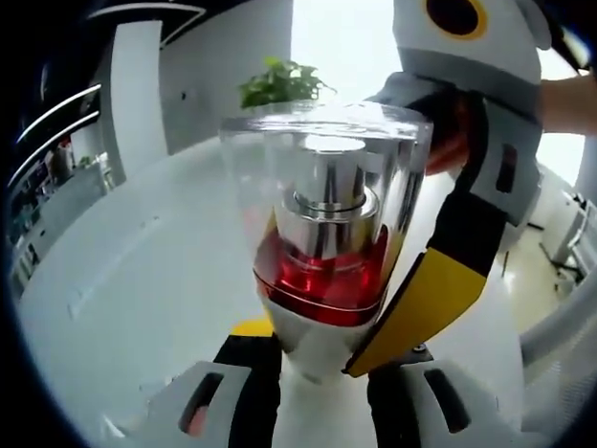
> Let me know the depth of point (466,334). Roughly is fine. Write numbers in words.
one hundred twenty-four millimetres
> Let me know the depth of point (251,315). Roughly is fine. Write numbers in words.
one hundred seventy-five millimetres
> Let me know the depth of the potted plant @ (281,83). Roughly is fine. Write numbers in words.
six hundred twenty-seven millimetres
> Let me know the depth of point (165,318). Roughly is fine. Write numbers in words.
one hundred sixty-six millimetres
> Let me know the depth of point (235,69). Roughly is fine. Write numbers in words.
one thousand seven hundred ninety-six millimetres
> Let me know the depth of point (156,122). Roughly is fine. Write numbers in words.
one thousand eight hundred fifty-seven millimetres
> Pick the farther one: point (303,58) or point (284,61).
point (303,58)
